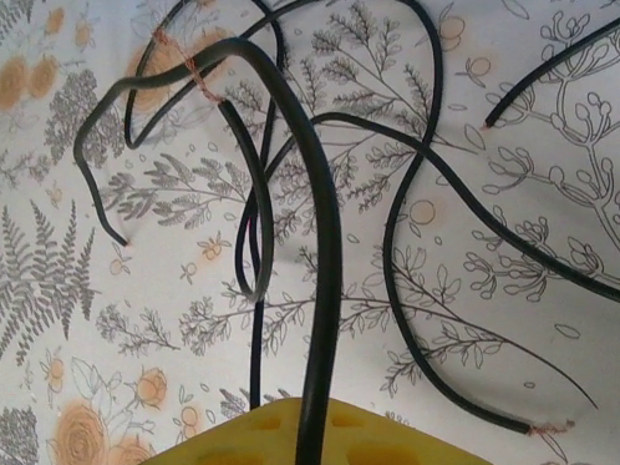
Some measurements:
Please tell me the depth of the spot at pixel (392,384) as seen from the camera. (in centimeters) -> 16.7 centimeters
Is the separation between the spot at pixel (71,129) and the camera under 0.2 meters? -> no
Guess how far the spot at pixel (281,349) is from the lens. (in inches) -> 7.5 inches
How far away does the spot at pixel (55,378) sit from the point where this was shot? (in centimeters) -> 25.6 centimeters
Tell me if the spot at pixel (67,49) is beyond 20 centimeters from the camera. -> yes
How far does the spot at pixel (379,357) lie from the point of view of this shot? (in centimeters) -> 17.1 centimeters
